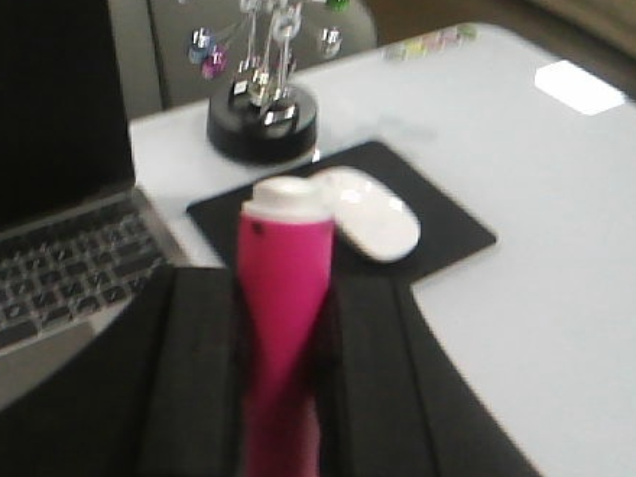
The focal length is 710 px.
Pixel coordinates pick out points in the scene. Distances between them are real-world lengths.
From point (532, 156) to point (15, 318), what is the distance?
47.3 cm

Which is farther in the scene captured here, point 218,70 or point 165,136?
point 165,136

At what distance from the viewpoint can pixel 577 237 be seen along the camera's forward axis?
23.57 inches

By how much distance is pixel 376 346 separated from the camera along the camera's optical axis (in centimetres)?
9.7

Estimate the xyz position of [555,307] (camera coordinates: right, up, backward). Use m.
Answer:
(0.174, -0.049, -0.539)

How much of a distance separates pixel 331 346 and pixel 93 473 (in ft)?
0.14

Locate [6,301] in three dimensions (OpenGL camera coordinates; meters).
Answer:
(-0.215, -0.043, -0.489)

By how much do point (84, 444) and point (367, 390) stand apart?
0.03m

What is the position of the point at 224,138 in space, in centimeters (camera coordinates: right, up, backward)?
(-8.5, 9.1, -63.5)

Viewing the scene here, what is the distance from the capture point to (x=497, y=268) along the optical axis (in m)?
0.56

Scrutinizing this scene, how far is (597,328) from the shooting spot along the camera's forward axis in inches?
20.74

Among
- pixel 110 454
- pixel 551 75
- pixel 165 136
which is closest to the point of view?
pixel 110 454

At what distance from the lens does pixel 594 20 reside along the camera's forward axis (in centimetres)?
117.4

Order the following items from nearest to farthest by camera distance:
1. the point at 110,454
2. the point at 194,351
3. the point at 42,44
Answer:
the point at 110,454, the point at 194,351, the point at 42,44

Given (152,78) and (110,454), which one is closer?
(110,454)

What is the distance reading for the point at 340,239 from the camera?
0.57 m

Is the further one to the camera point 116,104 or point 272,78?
point 272,78

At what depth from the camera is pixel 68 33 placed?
0.50 meters

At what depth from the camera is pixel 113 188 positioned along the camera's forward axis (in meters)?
0.58

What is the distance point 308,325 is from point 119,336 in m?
0.03

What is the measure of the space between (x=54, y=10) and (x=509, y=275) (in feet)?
1.28

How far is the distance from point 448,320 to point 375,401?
0.45 metres

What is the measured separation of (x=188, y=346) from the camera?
9.6 cm
